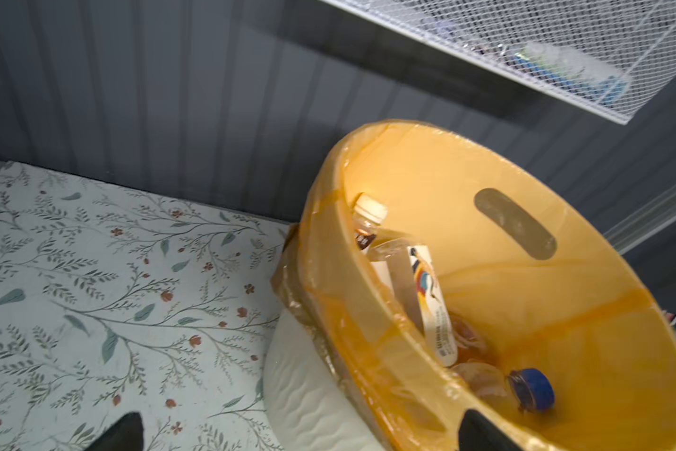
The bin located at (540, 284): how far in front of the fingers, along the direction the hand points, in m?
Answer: The fingertips would come level with the bin located at (540, 284) after a forward move of 0.20 m.
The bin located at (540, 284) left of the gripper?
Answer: No
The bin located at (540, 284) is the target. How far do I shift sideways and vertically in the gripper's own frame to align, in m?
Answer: The sideways and vertical offset from the gripper's axis to the bin located at (540, 284) is 0.24 m right and 0.08 m down.
